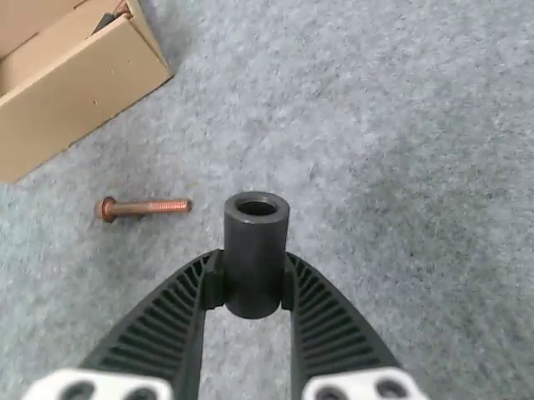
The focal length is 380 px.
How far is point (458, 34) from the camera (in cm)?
27.1
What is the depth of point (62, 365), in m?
0.263
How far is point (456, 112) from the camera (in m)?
0.249
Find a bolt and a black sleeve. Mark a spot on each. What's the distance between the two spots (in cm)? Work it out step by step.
Bolt: at (142, 207), depth ≈ 28.2 cm
Black sleeve: at (254, 249), depth ≈ 11.2 cm
Difference in the image plane ≈ 9.4 cm
Depth difference = 28.2 − 11.2 = 17.0 cm
Total distance = √(difference in the image plane² + depth difference²) = √(9.4² + 17.0²) = 19.4 cm
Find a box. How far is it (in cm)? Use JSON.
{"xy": [75, 92], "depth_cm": 30.6}
